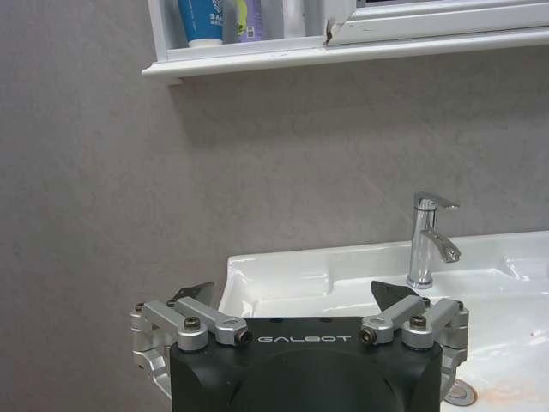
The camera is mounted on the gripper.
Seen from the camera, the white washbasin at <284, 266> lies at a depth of 0.722 metres.
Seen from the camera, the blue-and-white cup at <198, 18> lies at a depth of 0.549 metres.
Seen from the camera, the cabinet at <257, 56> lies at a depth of 0.536 metres.
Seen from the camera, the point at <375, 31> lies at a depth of 0.529 metres.
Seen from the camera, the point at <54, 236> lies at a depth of 0.740 metres.
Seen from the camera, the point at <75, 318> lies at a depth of 0.793 metres.
